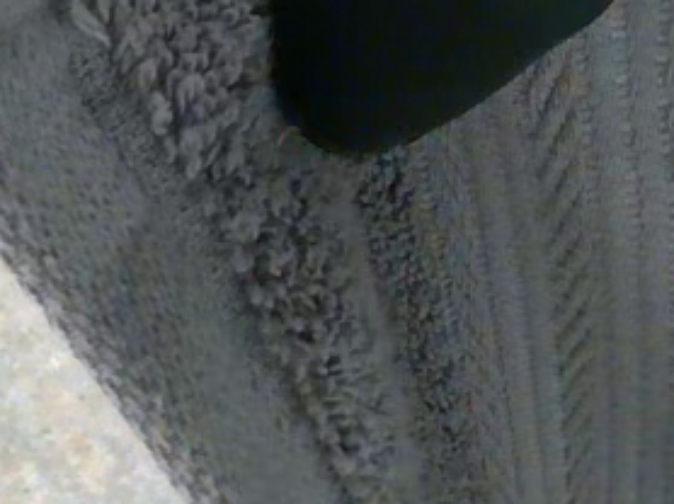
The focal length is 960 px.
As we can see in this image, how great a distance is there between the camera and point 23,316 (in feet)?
2.271

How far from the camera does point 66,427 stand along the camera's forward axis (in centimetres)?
68.9

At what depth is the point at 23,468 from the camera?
2.224 feet

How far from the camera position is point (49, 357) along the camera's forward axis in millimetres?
693
